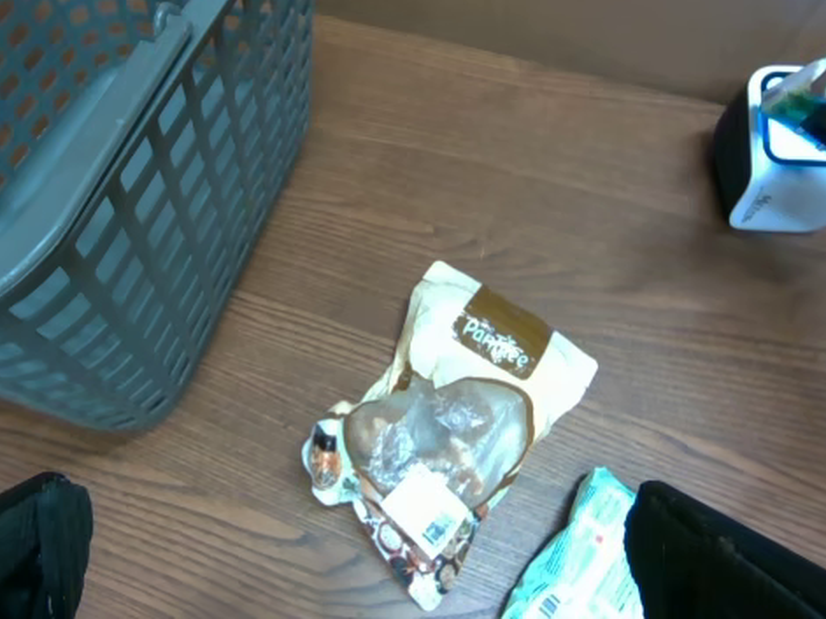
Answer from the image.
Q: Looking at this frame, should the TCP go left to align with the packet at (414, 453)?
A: No.
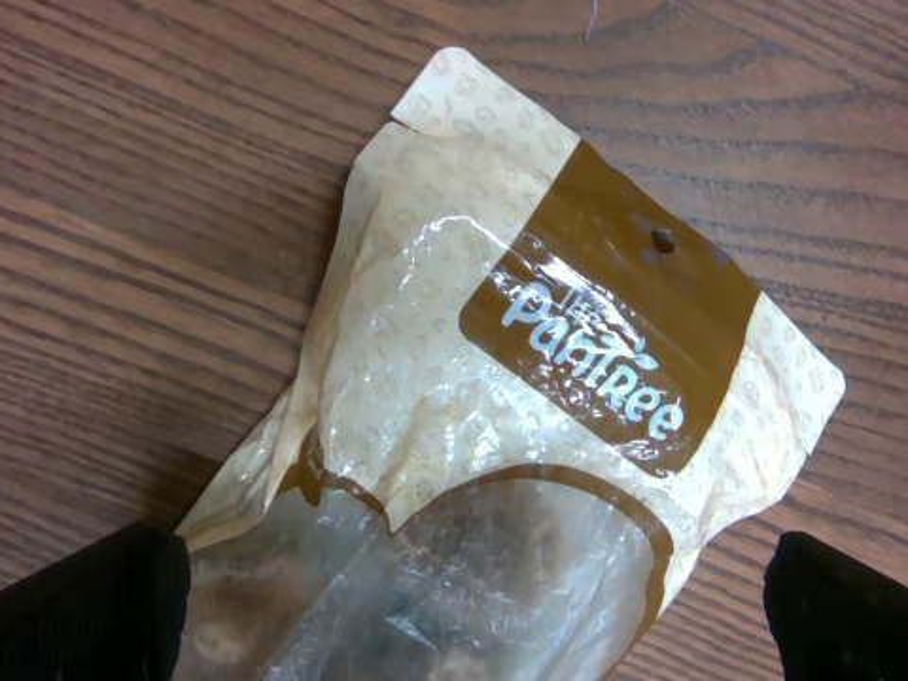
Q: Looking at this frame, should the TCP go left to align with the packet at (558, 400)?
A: No.
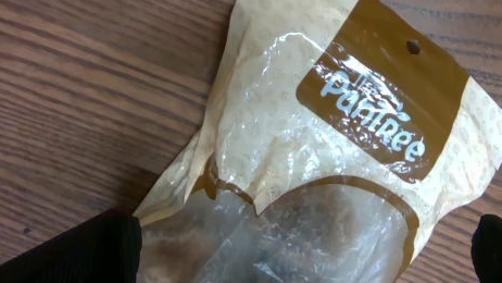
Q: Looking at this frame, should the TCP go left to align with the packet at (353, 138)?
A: No.
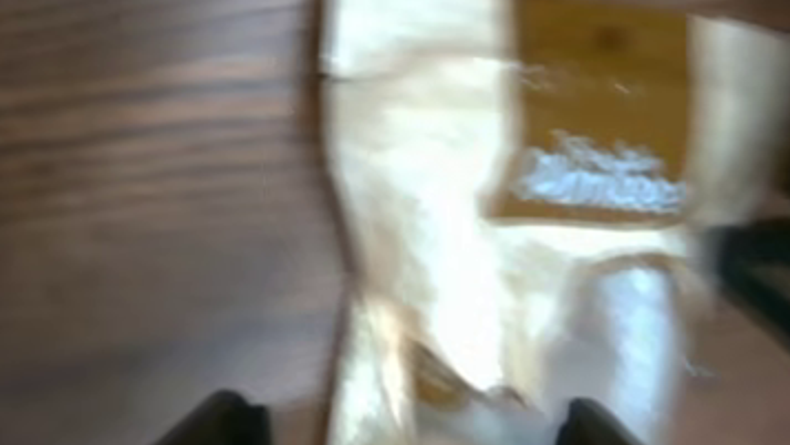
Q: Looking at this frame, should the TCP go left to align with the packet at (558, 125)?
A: No.
